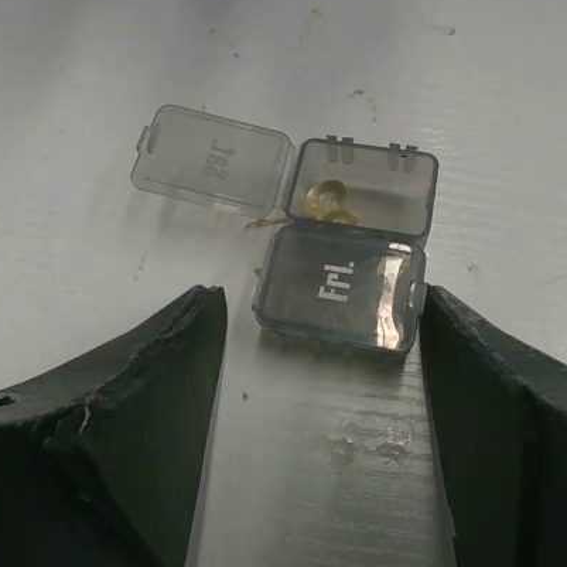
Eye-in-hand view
### Need to know: does aligning with the lid @ 198,157 require a leftward move of the jaws?
Yes.

### How far does the hand have to reach forward to get level with the lid @ 198,157? Round it. Say it as you would aloud.
Three centimetres.

